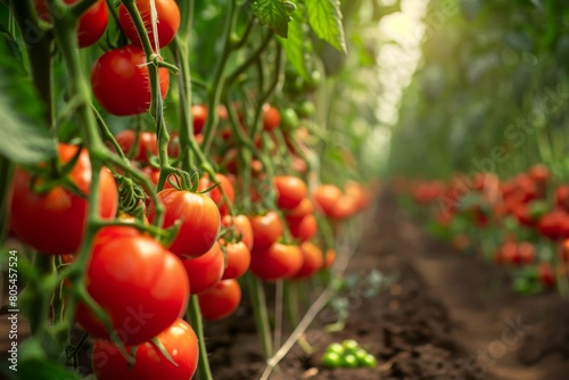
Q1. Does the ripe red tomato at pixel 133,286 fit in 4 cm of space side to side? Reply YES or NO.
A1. NO

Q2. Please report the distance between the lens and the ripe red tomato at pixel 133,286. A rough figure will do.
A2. 53 cm

